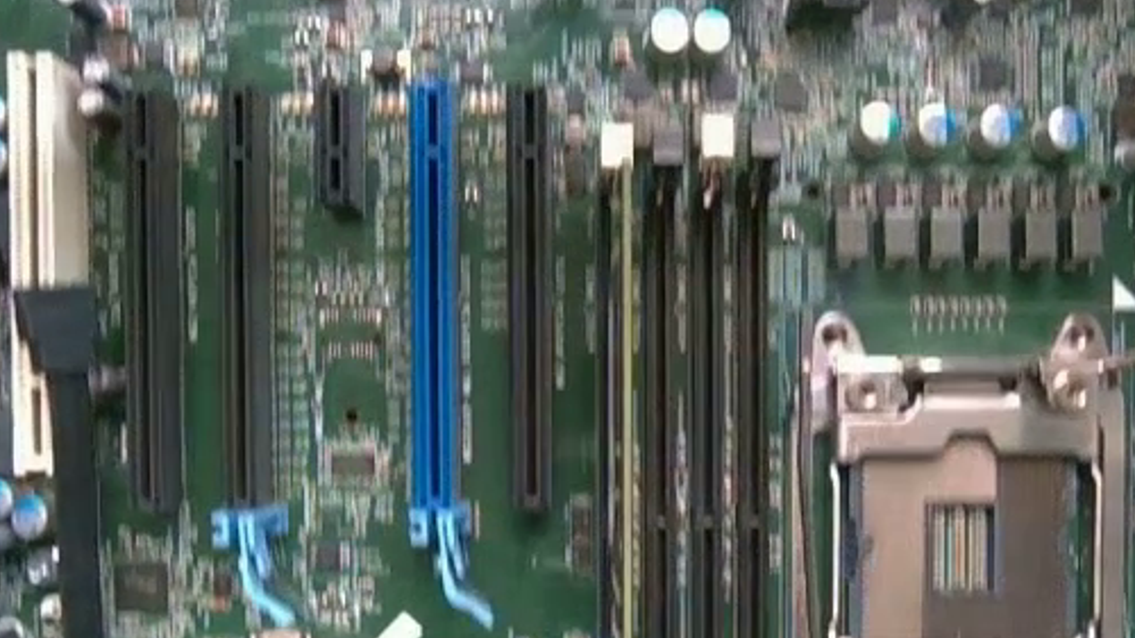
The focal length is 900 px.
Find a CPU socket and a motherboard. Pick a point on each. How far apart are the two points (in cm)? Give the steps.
CPU socket: at (959, 607), depth: about 19.8 cm
Motherboard: at (607, 287), depth: about 19.6 cm
Difference in the image plane: about 10.6 cm
Depth difference = 19.8 - 19.6 = 0.2 cm
Straight-line distance = sqrt(difference in the image plane^2 + depth difference^2) = sqrt(10.6^2 + 0.2^2) = 10.6 cm
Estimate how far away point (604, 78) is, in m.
0.198
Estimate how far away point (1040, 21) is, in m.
0.200
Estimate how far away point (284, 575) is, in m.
0.199
